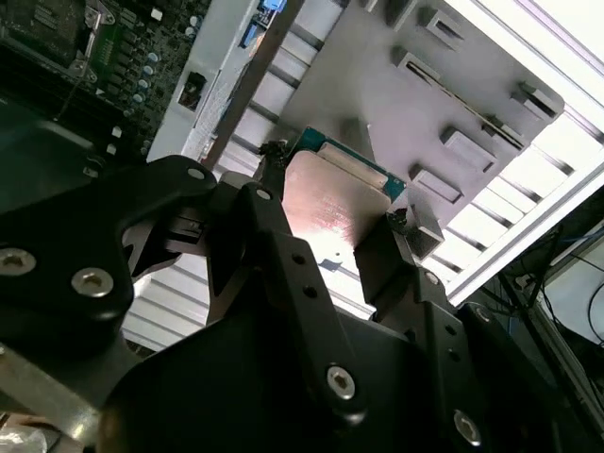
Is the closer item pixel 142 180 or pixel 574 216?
pixel 142 180

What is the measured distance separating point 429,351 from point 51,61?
0.40 m

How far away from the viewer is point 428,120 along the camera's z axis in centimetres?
35.7

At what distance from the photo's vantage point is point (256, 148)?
391 mm

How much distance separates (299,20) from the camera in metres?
0.33

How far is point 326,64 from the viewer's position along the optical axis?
1.106 feet

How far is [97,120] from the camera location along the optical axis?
0.36 metres

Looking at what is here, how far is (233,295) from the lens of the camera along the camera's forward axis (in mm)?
93

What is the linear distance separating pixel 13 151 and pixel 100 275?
0.33 m

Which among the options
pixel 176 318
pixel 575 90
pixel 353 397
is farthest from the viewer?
pixel 176 318

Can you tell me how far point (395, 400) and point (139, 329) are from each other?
56.2 cm

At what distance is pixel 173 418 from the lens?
0.05 m

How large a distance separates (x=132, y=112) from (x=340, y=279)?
0.992 feet

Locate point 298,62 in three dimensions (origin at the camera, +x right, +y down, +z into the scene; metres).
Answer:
(-0.001, -0.149, 0.343)

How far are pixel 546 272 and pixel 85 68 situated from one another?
1.48m

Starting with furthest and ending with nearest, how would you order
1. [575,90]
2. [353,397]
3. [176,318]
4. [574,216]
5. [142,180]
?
[574,216]
[176,318]
[575,90]
[142,180]
[353,397]

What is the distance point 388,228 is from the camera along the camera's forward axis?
0.14m

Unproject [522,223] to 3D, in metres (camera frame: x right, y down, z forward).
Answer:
(0.250, -0.002, 0.419)

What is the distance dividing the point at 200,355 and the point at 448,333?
6.2cm

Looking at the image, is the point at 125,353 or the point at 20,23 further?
the point at 20,23

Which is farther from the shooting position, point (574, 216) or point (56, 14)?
point (574, 216)

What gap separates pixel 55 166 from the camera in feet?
1.07

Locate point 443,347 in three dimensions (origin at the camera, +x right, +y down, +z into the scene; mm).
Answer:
(32, 28, 84)
